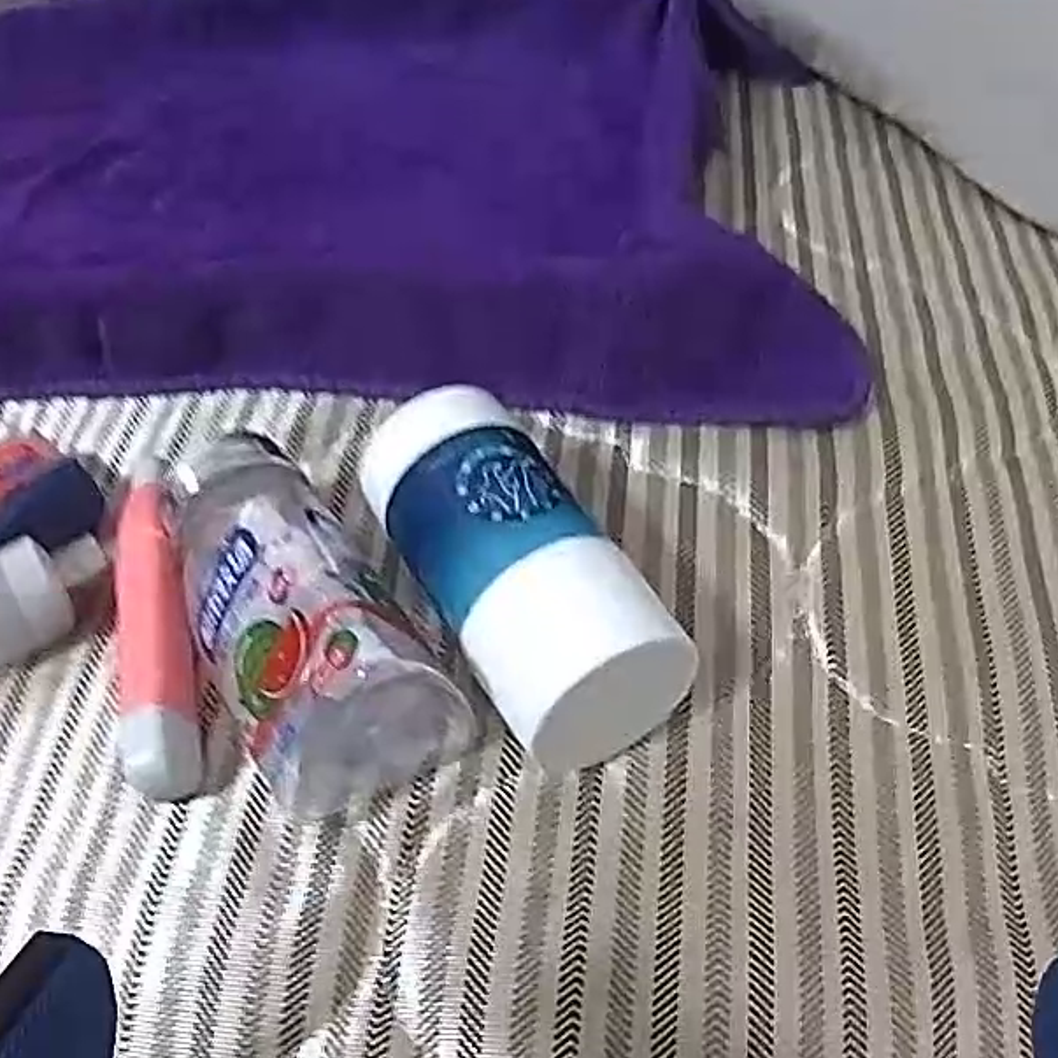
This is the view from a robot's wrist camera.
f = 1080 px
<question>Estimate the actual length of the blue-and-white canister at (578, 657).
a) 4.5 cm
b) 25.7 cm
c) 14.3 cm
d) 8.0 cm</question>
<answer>d</answer>
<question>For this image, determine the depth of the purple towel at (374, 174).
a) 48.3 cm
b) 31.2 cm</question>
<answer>b</answer>
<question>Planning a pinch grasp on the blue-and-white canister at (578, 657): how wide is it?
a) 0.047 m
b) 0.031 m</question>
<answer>b</answer>
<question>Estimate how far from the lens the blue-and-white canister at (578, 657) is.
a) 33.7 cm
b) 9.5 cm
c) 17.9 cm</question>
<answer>c</answer>
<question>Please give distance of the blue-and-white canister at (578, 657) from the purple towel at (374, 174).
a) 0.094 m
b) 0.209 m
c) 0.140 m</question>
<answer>b</answer>
